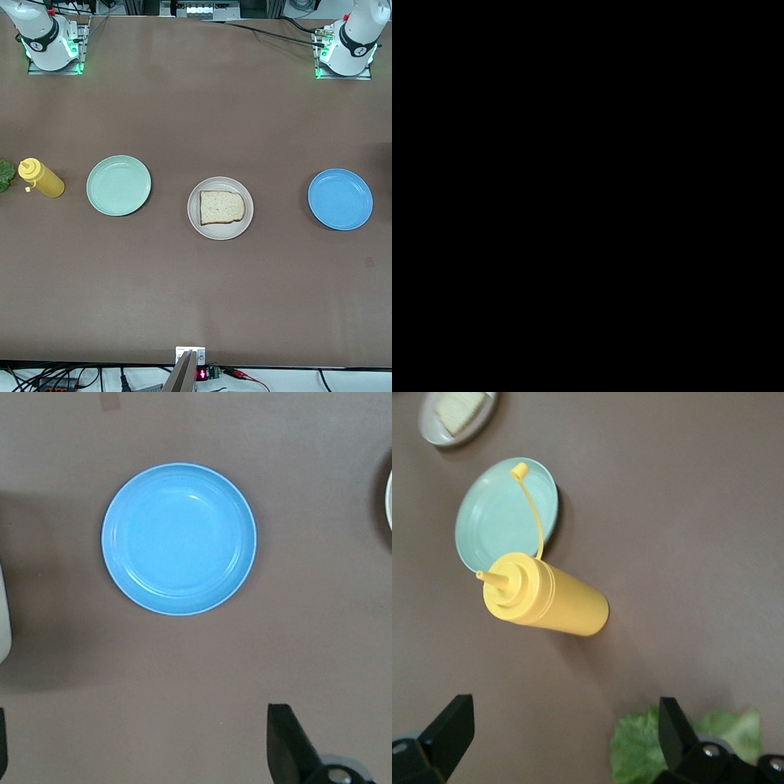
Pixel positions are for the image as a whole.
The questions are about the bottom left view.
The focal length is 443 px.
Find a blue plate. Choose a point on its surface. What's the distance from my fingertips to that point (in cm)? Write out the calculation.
Where the fingertips would meet: at (139, 715), depth ≈ 16.4 cm
Blue plate: at (179, 538), depth ≈ 58.5 cm
Ahead = object depth − fingertip depth = 58.5 − 16.4 = 42.1 cm
Right of the fingertips ≈ 2.6 cm
Down from the fingertips ≈ -7.5 cm
Distance = √(ahead² + right² + down²) = √(42.1² + 2.6² + (-7.5)²) = 42.8 cm
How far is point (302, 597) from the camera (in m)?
0.607
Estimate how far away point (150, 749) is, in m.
0.645
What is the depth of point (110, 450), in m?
0.574
